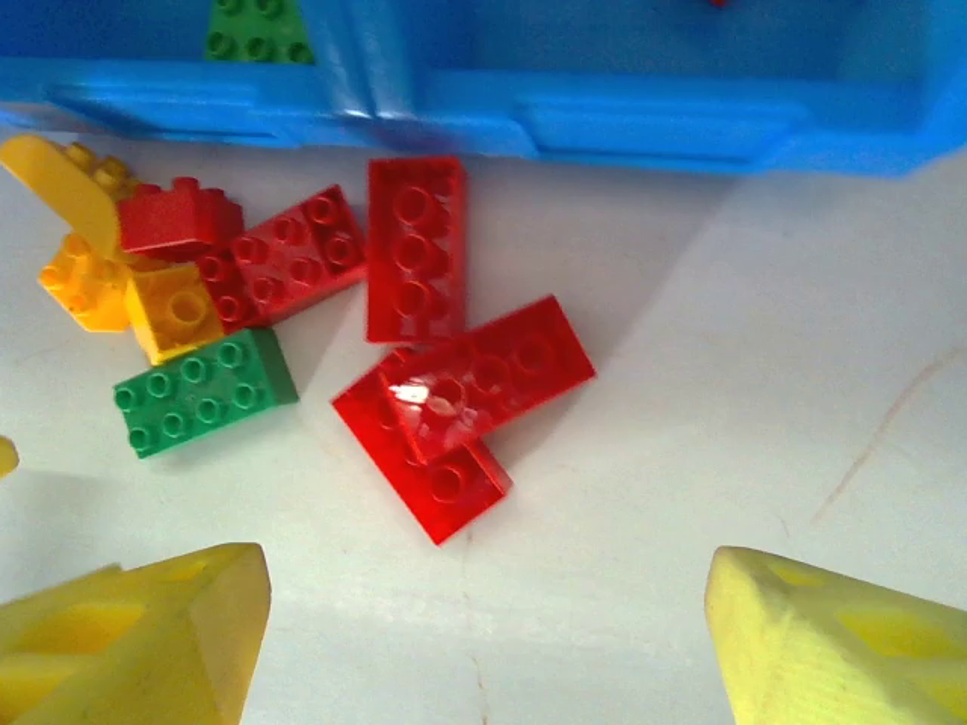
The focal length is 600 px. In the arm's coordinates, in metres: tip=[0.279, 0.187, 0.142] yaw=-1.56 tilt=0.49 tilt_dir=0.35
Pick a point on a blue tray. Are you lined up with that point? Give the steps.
Blue tray: at (667, 83)
Going straight down, the gripper lands at: (546, 450)
Offset right in the picture: about 0.035 m
Offset up in the picture: about 0.107 m
Picture right, in the arm's axes = (cos(yaw), sin(yaw)) = (cos(-1.56), sin(-1.56)) = (0.011, -1.000)
Picture up, in the arm's axes = (-sin(yaw), cos(yaw)) = (1.000, 0.011)
Move = offset right * picture right + offset up * picture up = 0.035 * (0.011, -1.000) + 0.107 * (1.000, 0.011) = (0.107, -0.034) m
Target = tip + move = (0.279, 0.187) + (0.107, -0.034) = (0.386, 0.153) m
Distance to move = sqrt(0.107^2 + (-0.034)^2) = 0.112 m
Lined up (within 0.02 m)? 0.112 >= 0.02, so no
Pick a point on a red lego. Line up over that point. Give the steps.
Red lego: at (417, 195)
Going straight down, the gripper lands at: (546, 450)
Offset right in the picture: about -0.043 m
Offset up in the picture: about 0.089 m
Picture right, in the arm's axes = (cos(yaw), sin(yaw)) = (cos(-1.56), sin(-1.56)) = (0.011, -1.000)
Picture up, in the arm's axes = (-sin(yaw), cos(yaw)) = (1.000, 0.011)
Move = offset right * picture right + offset up * picture up = -0.043 * (0.011, -1.000) + 0.089 * (1.000, 0.011) = (0.089, 0.044) m
Target = tip + move = (0.279, 0.187) + (0.089, 0.044) = (0.368, 0.231) m
Distance to move = sqrt(0.089^2 + 0.044^2) = 0.099 m
Lined up already (within 0.02 m)? 0.099 >= 0.02, so no
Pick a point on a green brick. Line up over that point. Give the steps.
Green brick: at (216, 385)
Going straight down, the gripper lands at: (546, 450)
Offset right in the picture: about -0.121 m
Offset up in the picture: about 0.022 m
Picture right, in the arm's axes = (cos(yaw), sin(yaw)) = (cos(-1.56), sin(-1.56)) = (0.011, -1.000)
Picture up, in the arm's axes = (-sin(yaw), cos(yaw)) = (1.000, 0.011)
Move = offset right * picture right + offset up * picture up = -0.121 * (0.011, -1.000) + 0.022 * (1.000, 0.011) = (0.021, 0.121) m
Target = tip + move = (0.279, 0.187) + (0.021, 0.121) = (0.300, 0.308) m
Distance to move = sqrt(0.021^2 + 0.121^2) = 0.123 m
Lined up already (within 0.02 m)? 0.123 >= 0.02, so no
